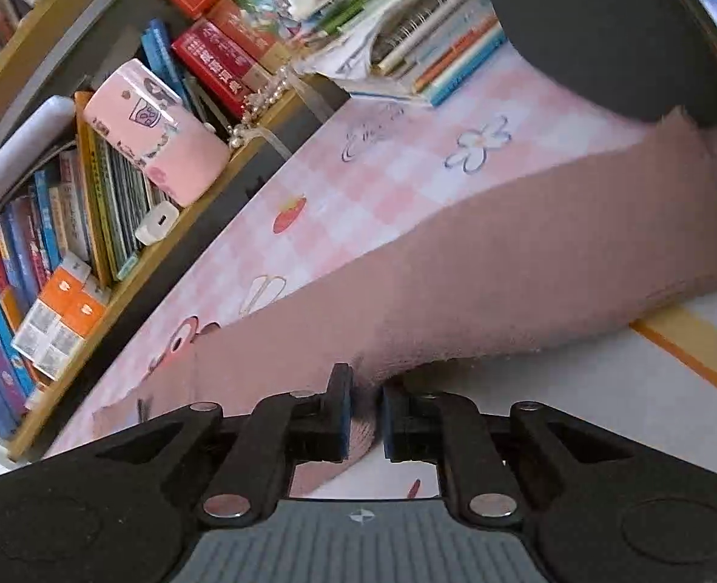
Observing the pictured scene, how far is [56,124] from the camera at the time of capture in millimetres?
378

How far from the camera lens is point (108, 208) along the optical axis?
49.2cm

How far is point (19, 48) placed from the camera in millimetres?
320

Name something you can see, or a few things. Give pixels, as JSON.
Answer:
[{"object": "pink sleeve", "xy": [526, 263]}]

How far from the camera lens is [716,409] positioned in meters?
0.097

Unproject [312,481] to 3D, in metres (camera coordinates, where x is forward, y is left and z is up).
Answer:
(0.185, 0.020, -0.083)

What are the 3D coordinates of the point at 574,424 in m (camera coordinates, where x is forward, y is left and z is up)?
(0.077, -0.041, -0.026)

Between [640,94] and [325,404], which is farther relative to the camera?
[640,94]

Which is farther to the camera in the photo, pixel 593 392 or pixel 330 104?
pixel 330 104

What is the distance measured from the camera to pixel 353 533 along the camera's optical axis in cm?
5.2

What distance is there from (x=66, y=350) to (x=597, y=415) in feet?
1.877

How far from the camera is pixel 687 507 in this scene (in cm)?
4.6

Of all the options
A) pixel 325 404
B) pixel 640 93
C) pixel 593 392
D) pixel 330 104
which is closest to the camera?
pixel 325 404

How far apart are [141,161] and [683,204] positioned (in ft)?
1.504

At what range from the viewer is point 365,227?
0.280 meters

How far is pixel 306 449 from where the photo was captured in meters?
0.088

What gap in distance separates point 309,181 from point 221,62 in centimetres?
23.7

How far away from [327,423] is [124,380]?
41.7cm
